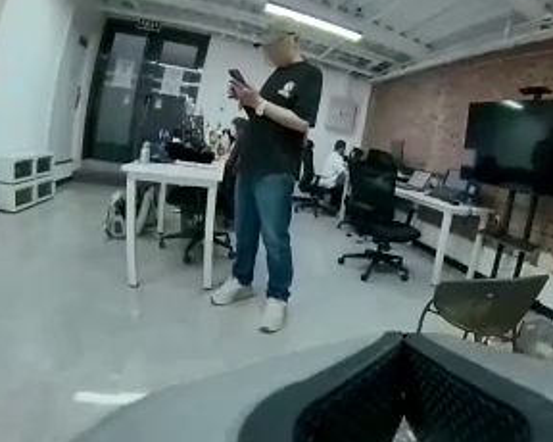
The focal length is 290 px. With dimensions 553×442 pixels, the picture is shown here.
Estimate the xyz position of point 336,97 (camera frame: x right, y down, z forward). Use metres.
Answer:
(0.943, -2.151, 4.731)

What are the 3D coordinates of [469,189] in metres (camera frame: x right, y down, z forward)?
(1.863, -0.296, 2.403)

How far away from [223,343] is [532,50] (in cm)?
346.4

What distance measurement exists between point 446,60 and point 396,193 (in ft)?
6.495

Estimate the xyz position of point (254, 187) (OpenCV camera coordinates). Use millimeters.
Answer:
(-121, -178, 1617)

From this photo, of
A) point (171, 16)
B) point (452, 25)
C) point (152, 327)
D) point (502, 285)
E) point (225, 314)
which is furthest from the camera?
point (171, 16)

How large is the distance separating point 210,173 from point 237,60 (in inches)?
127.37

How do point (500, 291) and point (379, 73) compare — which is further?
point (379, 73)

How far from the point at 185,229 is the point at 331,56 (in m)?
3.575

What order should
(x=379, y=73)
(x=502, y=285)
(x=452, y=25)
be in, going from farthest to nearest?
(x=379, y=73)
(x=452, y=25)
(x=502, y=285)

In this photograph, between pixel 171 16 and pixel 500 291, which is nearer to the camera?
pixel 500 291

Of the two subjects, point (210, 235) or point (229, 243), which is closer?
point (210, 235)

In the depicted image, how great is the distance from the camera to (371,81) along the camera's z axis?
473.8cm

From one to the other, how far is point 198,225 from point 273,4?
7.881 feet

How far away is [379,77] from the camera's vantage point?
14.309 feet

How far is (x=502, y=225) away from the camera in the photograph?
5.930ft

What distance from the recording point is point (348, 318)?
1.814 m

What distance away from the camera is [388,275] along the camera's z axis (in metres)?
2.493

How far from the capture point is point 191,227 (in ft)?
9.538

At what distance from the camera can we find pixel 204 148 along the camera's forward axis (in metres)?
3.001

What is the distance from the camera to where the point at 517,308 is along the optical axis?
92.7 cm

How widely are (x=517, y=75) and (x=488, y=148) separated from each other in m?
1.065

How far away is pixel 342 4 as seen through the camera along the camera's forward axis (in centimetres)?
303.9
